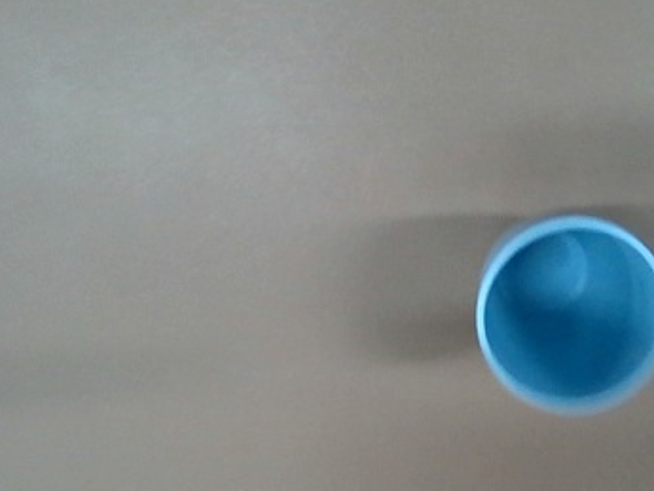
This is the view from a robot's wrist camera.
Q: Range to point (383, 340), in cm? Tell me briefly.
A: About 40.0 centimeters.
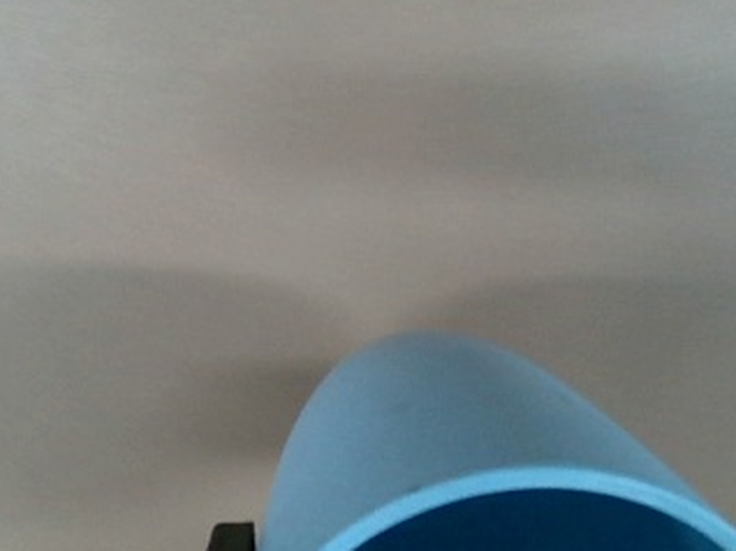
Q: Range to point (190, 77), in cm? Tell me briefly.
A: About 24.6 centimeters.
